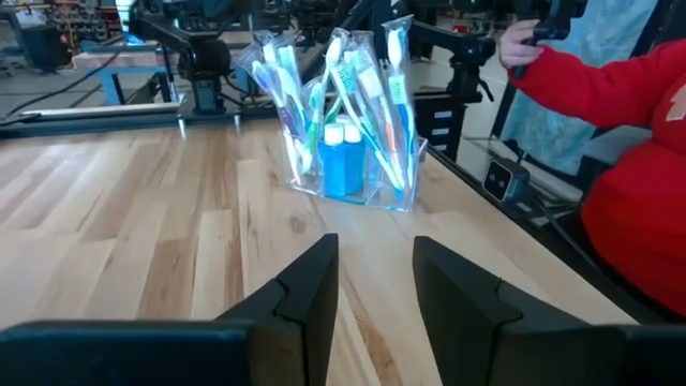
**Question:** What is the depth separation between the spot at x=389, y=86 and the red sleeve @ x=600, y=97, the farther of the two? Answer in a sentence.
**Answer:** The red sleeve @ x=600, y=97 is farther by 6.3 in.

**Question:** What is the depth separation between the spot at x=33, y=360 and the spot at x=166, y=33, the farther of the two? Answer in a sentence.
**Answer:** The spot at x=166, y=33 is farther by 23.0 in.

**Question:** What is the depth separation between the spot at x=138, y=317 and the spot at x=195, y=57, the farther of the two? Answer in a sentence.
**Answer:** The spot at x=195, y=57 is farther by 14.1 in.

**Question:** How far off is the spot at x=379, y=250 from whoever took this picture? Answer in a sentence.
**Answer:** The spot at x=379, y=250 sits about 13.6 in away.

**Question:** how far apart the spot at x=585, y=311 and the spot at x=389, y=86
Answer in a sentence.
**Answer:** I get 10.7 in.

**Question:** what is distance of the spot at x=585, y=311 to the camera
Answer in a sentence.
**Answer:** It's roughly 11.0 in from the lens.

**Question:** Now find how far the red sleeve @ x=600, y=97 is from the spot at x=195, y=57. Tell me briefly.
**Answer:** 26.9 in or so.

